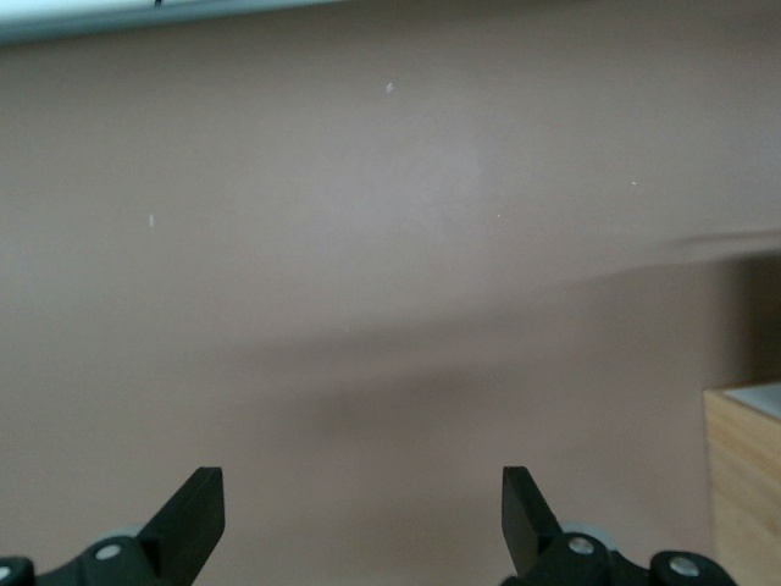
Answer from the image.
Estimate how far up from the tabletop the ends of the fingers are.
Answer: The tips are 399 millimeters up.
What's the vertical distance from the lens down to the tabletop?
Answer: It's 555 millimeters up.
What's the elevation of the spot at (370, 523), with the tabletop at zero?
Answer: It's 0 millimeters up.
